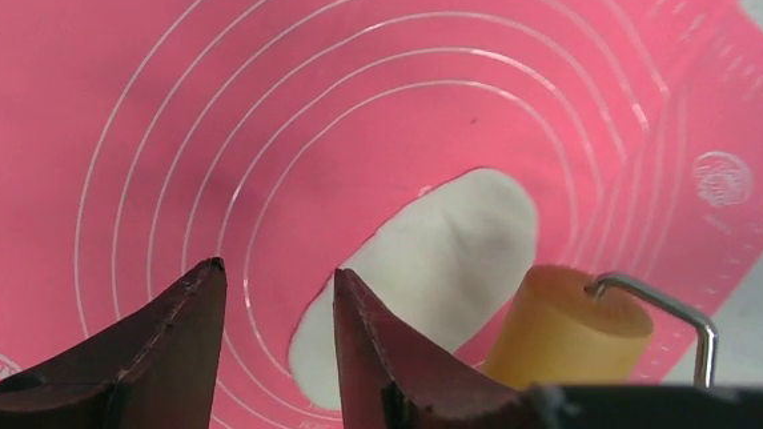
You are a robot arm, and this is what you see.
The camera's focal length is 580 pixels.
[request] In which direction and by how much should the end effector translate sideways to align with the dough seen at 446,257? Answer in a sentence.
[reply] The arm's lateral step to align the jaws with the dough seen at 446,257 is 6.7 centimeters to the right.
[request] How much more must the gripper move forward for its fingers to be level with the dough seen at 446,257? Answer in a sentence.
[reply] To be level with the dough seen at 446,257, the gripper must still advance 5.6 centimeters.
